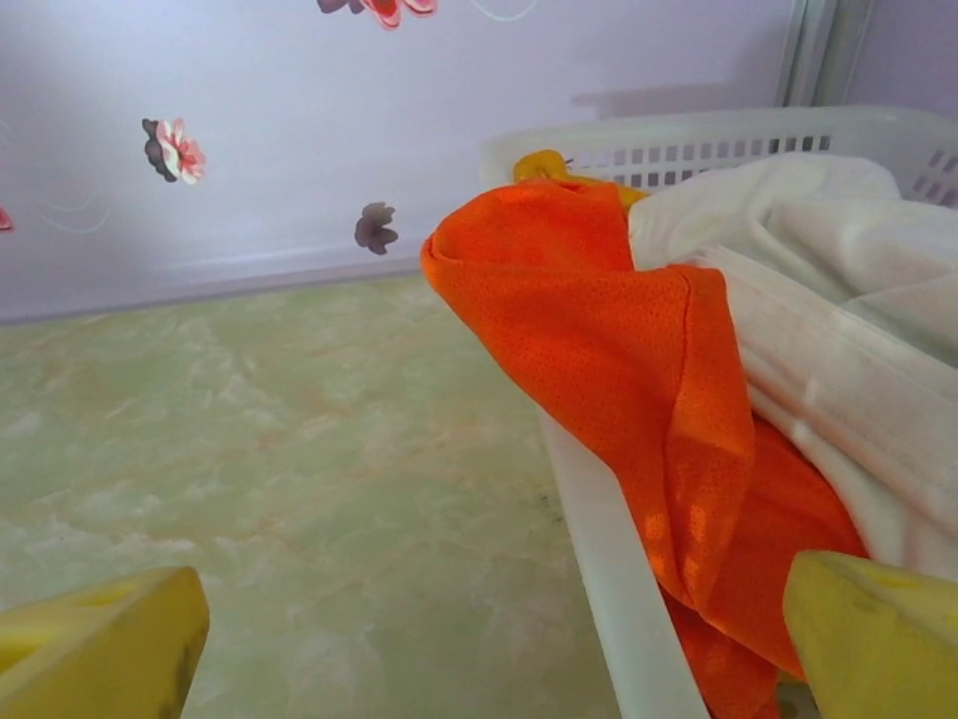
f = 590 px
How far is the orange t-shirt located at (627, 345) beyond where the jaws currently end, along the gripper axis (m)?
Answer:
About 0.048 m.
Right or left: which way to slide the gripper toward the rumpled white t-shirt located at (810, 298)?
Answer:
Right.
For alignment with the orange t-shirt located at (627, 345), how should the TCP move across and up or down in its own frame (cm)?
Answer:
3.0 cm right; 2.2 cm up.
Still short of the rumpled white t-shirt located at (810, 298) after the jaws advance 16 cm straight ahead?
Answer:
No.
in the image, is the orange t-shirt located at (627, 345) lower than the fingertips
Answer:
No.
